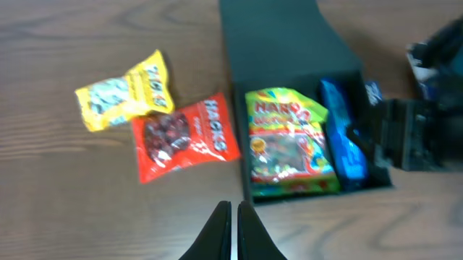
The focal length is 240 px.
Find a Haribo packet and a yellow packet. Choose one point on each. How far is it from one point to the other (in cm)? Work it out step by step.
Haribo packet: at (293, 169), depth ≈ 36.0 cm
Yellow packet: at (119, 98), depth ≈ 37.7 cm
Offset across the image ≈ 29.7 cm
Depth offset = 37.7 − 36.0 = 1.7 cm
Total distance = √(offset across the image² + depth offset²) = √(29.7² + 1.7²) = 29.7 cm
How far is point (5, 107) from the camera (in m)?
0.41
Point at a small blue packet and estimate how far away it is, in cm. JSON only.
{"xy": [348, 154], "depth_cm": 35.4}
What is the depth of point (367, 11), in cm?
47.3
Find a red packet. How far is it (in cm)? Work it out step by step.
Position in the image: (184, 139)
Opposite edges: (136, 150), (230, 125)
Apparent span = √((230 − 136)² + (150 − 125)²) = 97 px
Real span ≈ 15.5 cm
Depth = focal length × real span / apparent span = 240 × 15.5 / 97 = 38.4 cm
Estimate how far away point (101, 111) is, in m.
0.37
